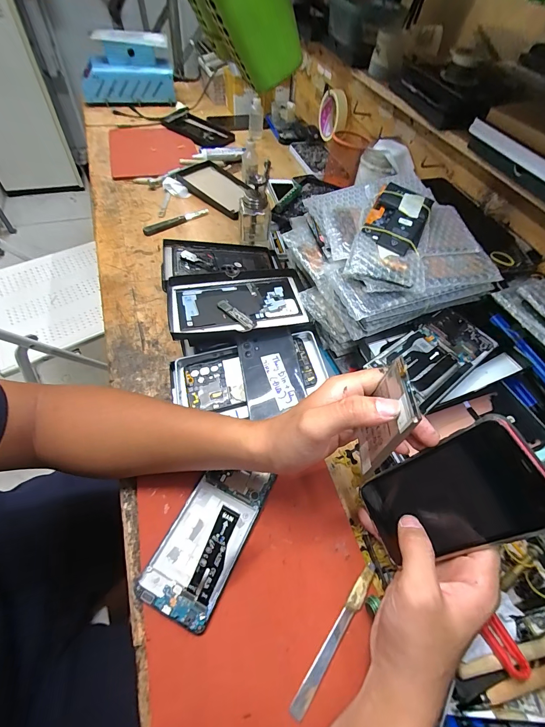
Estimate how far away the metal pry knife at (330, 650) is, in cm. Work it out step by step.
Edge pixels: (373, 564), (293, 718)
Actual size across the view: about 15.0 cm
Size in pixels = sqrt((373 - 293)^2 + (718 - 564)^2) = 174 px
Focal length: about 320 px
Distance = focal length * actual size / size in pixels = 320 * 15.0 / 174 = 27.6 cm
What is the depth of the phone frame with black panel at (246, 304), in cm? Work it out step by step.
Edge pixels: (167, 313), (302, 301)
Actual size across the view: about 18.2 cm
Size in pixels = sqrt((302 - 167)^2 + (313 - 301)^2) = 136 px
Distance = focal length * actual size / size in pixels = 320 * 18.2 / 136 = 42.8 cm
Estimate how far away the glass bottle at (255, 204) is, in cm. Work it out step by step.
Edge pixels: (267, 160), (267, 247)
Actual size across the view: about 14.9 cm
Size in pixels = 247 - 160 = 87 px
Distance = focal length * actual size / size in pixels = 320 * 14.9 / 87 = 54.8 cm
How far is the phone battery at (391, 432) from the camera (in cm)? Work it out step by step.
Edge pixels: (401, 357), (365, 479)
Actual size across the view: about 9.8 cm
Size in pixels = sqrt((401 - 365)^2 + (479 - 357)^2) = 127 px
Distance = focal length * actual size / size in pixels = 320 * 9.8 / 127 = 24.7 cm
